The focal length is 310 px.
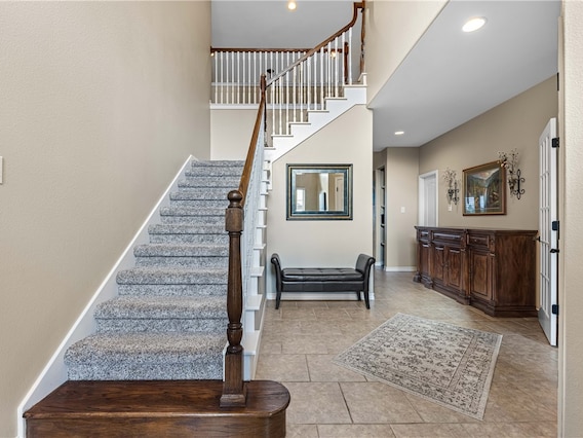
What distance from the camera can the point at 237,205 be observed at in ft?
5.28

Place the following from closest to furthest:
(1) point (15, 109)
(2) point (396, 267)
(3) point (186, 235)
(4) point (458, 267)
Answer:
(1) point (15, 109) → (3) point (186, 235) → (4) point (458, 267) → (2) point (396, 267)

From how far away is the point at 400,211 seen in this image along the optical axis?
22.0 ft

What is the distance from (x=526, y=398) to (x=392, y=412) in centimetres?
93

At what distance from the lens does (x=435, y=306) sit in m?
4.08

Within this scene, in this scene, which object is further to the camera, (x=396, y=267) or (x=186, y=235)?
(x=396, y=267)

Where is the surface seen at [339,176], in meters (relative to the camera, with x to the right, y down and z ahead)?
(0.71, -0.63, 4.57)

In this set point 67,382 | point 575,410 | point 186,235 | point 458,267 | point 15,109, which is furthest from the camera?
point 458,267

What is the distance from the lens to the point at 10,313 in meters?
1.41

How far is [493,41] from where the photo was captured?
2.72 meters

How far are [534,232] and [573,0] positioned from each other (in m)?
3.20

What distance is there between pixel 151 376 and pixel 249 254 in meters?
1.02

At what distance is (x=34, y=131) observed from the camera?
1.55 meters

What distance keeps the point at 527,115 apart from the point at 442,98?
1.01 m

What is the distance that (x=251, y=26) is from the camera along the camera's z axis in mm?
5583

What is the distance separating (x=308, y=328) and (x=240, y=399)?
1.81 meters

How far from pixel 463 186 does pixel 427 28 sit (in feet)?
10.9

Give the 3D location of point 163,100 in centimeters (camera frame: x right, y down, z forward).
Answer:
(-135, -125, 323)

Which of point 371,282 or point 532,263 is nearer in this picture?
point 532,263

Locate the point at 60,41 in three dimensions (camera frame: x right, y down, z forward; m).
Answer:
(-1.32, -1.01, 1.73)

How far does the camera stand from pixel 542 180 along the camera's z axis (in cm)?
323

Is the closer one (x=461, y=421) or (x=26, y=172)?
(x=26, y=172)

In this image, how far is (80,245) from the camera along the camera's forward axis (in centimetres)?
192
